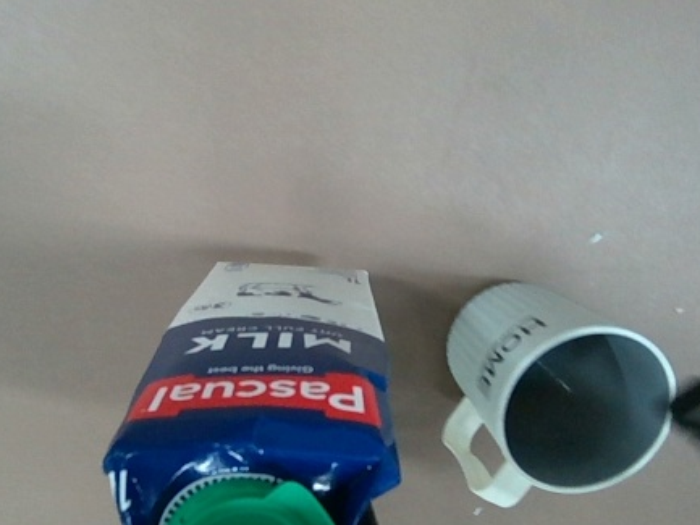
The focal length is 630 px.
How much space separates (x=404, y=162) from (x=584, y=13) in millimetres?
118

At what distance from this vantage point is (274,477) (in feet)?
0.385

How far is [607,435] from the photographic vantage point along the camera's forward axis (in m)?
0.314

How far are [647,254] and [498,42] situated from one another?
5.85 inches

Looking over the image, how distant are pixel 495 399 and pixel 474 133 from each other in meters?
0.145

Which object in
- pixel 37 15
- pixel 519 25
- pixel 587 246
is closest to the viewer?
pixel 37 15

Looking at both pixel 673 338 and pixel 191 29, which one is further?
pixel 673 338

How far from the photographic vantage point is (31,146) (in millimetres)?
321

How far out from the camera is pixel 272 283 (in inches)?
8.89

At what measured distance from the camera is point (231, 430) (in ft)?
0.396

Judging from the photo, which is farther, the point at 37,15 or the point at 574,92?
the point at 574,92

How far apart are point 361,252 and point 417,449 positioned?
0.130 m

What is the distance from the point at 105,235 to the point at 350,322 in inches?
7.77

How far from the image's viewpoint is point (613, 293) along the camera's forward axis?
1.243 ft

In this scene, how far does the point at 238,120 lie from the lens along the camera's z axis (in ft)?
1.091

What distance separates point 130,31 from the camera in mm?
317

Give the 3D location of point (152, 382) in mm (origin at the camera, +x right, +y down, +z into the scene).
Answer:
(-47, 28, 144)

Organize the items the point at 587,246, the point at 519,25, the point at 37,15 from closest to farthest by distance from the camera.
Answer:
the point at 37,15 < the point at 519,25 < the point at 587,246

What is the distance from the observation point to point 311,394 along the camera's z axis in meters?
0.137

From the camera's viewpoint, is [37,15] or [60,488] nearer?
[37,15]

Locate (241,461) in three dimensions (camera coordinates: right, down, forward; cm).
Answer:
(-2.1, 3.8, 11.7)

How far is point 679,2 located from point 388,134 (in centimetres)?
16.4

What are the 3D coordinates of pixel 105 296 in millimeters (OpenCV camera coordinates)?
(-137, 19, 341)
